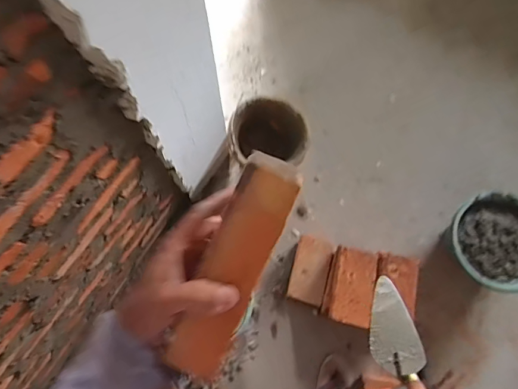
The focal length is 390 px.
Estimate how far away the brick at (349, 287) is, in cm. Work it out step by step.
Edge pixels: (360, 249), (344, 324)
Physical span ≈ 20.8 cm
Apparent span = √((360 − 344)² + (324 − 249)²) = 77 px
Depth = focal length × physical span / apparent span = 390 × 20.8 / 77 = 105.4 cm
